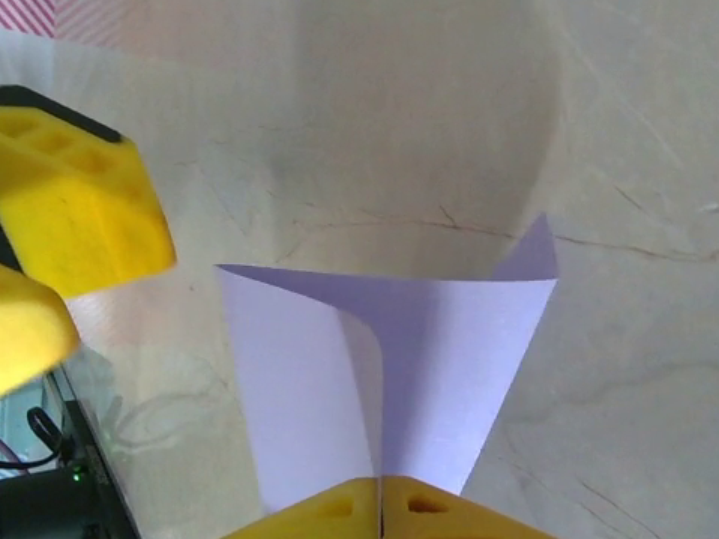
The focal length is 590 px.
Give the depth of the spot at (335, 427) relative to the camera. Give it in cm. Answer: From the viewpoint of this photo, the spot at (335, 427) is 12.3 centimeters away.
Please identify which of the spot at (502, 406) and the spot at (149, 421) is nearest the camera. Answer: Of the spot at (502, 406) and the spot at (149, 421), the lower depth value goes to the spot at (502, 406).
Is the spot at (14, 491) out past 80 centimeters from the camera? (yes/no) Answer: no
Straight-line distance, the spot at (236, 168) to the spot at (671, 293)? Give it in cm. Answer: The actual distance between the spot at (236, 168) and the spot at (671, 293) is close to 18.0 centimeters.
